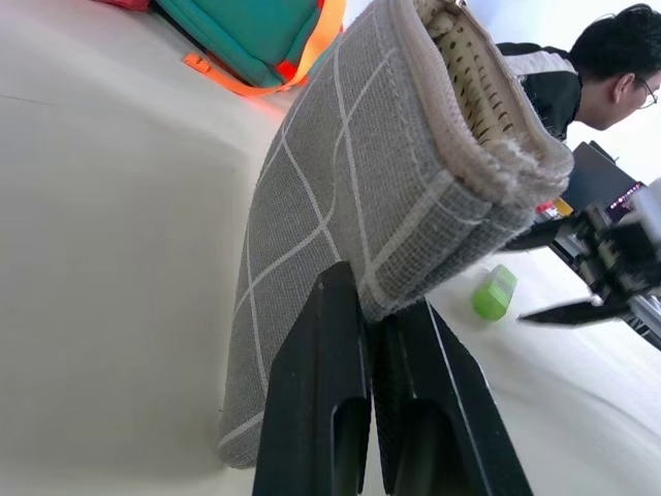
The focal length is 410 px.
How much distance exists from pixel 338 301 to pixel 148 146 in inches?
8.53

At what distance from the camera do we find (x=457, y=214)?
60mm

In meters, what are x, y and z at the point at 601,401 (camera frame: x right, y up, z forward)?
(0.241, -0.135, 0.356)

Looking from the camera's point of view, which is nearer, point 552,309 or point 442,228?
point 442,228

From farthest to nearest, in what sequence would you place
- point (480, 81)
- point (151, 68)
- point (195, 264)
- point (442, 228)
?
point (151, 68) → point (195, 264) → point (480, 81) → point (442, 228)

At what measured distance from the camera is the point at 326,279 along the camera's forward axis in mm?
75

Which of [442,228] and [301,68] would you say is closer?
[442,228]

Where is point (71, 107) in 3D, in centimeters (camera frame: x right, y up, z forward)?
(-14.5, 8.0, 22.5)

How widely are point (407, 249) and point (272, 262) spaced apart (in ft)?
0.244

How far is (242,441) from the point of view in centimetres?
11.7

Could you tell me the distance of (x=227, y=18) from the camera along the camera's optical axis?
379mm

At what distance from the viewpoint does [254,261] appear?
0.143 metres

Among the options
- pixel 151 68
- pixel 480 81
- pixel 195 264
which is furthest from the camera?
pixel 151 68

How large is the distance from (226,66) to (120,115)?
0.604 ft

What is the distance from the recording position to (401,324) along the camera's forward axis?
0.066 metres

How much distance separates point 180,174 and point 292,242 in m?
0.143

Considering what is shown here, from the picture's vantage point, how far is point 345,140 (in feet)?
0.352

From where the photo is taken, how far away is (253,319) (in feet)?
0.418

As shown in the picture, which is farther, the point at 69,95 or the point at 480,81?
the point at 69,95

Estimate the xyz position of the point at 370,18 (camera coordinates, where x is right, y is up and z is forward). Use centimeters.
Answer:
(1.2, 6.9, 12.1)

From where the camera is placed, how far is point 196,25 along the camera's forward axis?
1.273 feet

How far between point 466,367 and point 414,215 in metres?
0.025

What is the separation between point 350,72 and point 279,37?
0.310 meters
